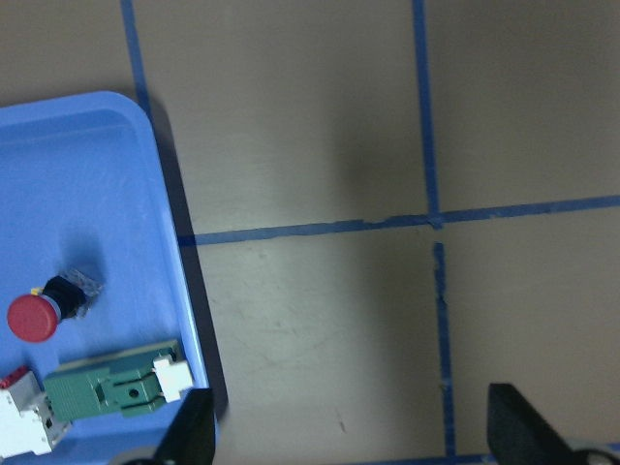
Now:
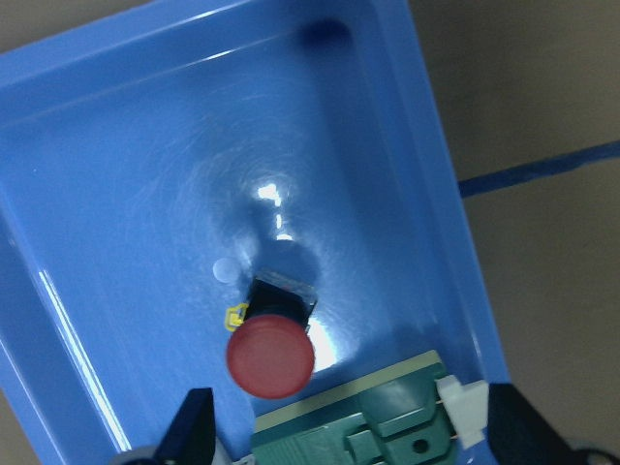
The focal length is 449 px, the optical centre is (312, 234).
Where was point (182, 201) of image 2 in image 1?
[28, 219]
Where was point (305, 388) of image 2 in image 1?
[92, 351]
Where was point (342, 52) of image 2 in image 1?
[132, 147]
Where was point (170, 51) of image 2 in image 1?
[25, 132]
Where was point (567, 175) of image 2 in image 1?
[268, 244]
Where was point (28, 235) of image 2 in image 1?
out of view
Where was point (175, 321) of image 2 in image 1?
[15, 292]
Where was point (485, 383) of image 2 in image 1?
[186, 363]
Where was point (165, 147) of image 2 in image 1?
[21, 184]
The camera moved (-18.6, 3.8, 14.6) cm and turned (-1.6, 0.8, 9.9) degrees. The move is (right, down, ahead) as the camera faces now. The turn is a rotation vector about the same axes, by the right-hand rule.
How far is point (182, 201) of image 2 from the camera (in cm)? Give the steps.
Same point in image 1: (28, 219)
Lens distortion: small
Without the rotation = (28, 219) rotated by (1.6, -0.8, -9.9) degrees = (20, 256)
Shift in x = 20 - 182 = -162 px
Pixels from centre = 20 - 312 = -292 px
Depth = (focal length * move right - pixels from centre * move ahead) / shift = (449 * (-18.6) - (-292) * 14.6) / (-162) = (-8351.4 - (-4263.2)) / (-162) = -4088.2 / (-162) = 25.2 cm
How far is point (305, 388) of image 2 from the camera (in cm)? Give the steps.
Same point in image 1: (92, 351)
Lens distortion: small
Without the rotation = (92, 351) rotated by (1.6, -0.8, -9.9) degrees = (108, 375)
Shift in x = 108 - 305 = -197 px
Pixels from centre = 108 - 312 = -204 px
Depth = (focal length * move right - pixels from centre * move ahead) / shift = (449 * (-18.6) - (-204) * 14.6) / (-197) = (-8351.4 - (-2978.4)) / (-197) = -5373 / (-197) = 27.3 cm
